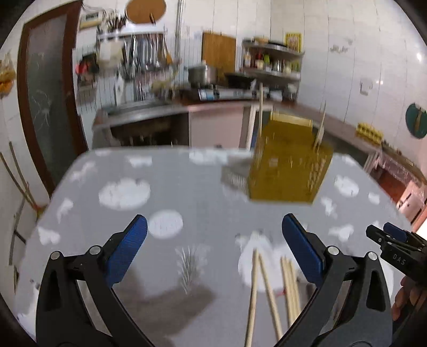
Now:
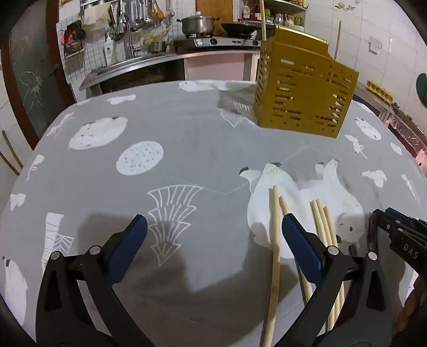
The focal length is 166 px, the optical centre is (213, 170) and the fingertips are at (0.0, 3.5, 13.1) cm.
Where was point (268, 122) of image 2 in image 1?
[258, 195]
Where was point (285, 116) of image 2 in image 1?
[271, 191]
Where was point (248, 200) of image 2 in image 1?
[239, 256]
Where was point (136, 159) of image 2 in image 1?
[163, 224]
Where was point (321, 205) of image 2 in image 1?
[287, 259]
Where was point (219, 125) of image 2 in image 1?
[221, 199]
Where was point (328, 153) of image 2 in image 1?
[302, 218]
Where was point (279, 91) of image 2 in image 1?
[269, 170]
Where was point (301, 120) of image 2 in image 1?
[283, 193]
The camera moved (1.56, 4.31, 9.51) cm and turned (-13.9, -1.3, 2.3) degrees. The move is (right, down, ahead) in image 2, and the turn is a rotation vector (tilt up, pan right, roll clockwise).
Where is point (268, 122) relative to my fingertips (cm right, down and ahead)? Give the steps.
Match in image 1: (258, 195)
Lens distortion: too large to triangulate
Depth ≈ 22.8 cm
Right of the camera ≈ 8.1 cm
Down from the camera ≈ -7.0 cm
Offset = (right, down, depth) - fingertips = (8.1, -7.0, 22.8) - (0.0, 3.5, 13.1) = (8.1, -10.5, 9.7) cm
Between the fingers? no
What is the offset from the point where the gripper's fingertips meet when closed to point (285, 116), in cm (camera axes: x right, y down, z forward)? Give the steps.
Match in image 1: (271, 191)
Lens distortion: too large to triangulate
Depth ≈ 21.8 cm
Right of the camera ≈ 10.6 cm
Down from the camera ≈ -7.8 cm
Offset = (right, down, depth) - fingertips = (10.6, -7.8, 21.8) - (0.0, 3.5, 13.1) = (10.6, -11.3, 8.7) cm
Between the fingers? no
